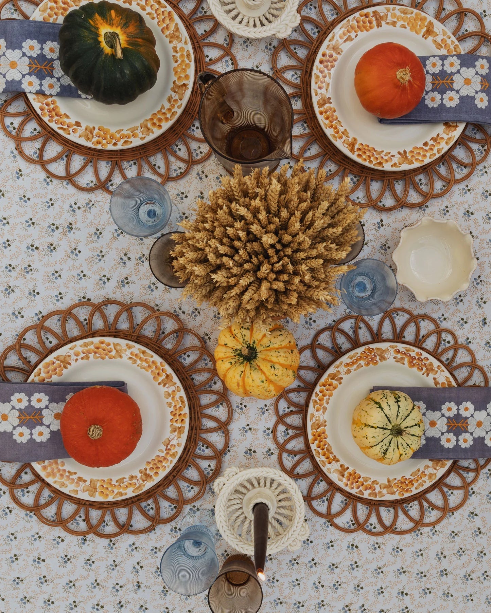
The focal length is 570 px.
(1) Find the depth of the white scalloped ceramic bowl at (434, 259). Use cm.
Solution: ~97.1 cm
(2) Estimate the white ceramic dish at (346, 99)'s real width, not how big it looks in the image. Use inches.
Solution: ~10.4 in
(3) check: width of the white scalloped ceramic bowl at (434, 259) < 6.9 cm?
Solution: no
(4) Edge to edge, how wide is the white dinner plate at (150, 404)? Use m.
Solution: ~0.263 m
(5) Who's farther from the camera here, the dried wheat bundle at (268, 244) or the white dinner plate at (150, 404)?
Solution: the white dinner plate
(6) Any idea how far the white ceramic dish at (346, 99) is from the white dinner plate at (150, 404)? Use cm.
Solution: ~59.1 cm
